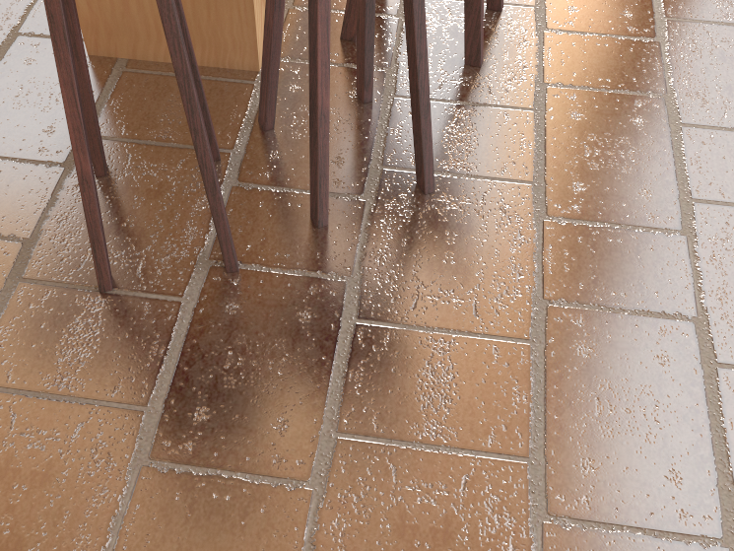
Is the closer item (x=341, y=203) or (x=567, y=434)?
(x=567, y=434)

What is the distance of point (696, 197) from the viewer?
2320 millimetres

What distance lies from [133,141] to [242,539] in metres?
1.20

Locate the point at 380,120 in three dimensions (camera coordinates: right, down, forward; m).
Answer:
(0.04, -0.44, 2.48)

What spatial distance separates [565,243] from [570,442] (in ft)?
1.83

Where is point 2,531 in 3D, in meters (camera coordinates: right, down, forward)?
(-0.71, 0.50, 1.70)

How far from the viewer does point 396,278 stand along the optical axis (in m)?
2.12

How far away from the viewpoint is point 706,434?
188cm

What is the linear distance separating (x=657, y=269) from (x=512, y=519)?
776mm

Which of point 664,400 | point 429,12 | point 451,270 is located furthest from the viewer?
point 429,12

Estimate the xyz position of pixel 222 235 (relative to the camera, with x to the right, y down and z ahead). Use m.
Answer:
(-0.34, -0.09, 2.03)

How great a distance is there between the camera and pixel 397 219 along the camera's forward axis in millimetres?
2246

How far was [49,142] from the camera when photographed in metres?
2.40

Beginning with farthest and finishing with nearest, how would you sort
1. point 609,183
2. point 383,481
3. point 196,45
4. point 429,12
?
point 429,12 → point 196,45 → point 609,183 → point 383,481

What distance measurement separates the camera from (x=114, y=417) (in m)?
1.86

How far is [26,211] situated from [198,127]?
68 cm

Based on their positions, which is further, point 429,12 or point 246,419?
point 429,12

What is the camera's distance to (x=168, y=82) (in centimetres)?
257

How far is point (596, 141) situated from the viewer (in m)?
2.45

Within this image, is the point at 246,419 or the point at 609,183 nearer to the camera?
the point at 246,419

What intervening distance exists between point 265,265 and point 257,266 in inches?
0.8

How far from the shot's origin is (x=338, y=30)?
275cm

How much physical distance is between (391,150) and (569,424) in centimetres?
92
